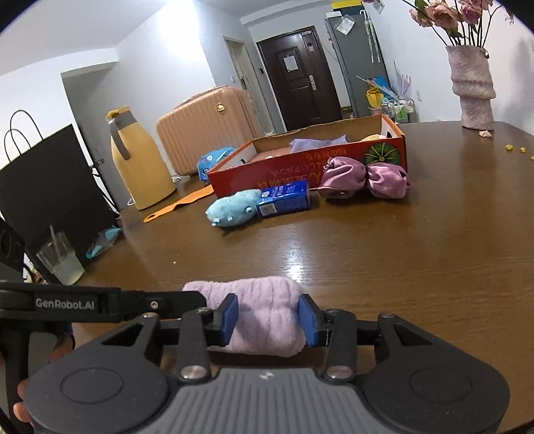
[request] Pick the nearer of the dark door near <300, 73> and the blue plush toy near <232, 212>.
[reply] The blue plush toy
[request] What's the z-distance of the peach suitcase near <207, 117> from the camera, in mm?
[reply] 644 millimetres
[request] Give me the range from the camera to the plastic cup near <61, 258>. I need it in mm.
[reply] 363 millimetres
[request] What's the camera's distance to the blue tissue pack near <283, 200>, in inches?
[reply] 13.1 inches
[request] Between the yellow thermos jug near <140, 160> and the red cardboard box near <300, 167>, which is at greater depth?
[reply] The yellow thermos jug
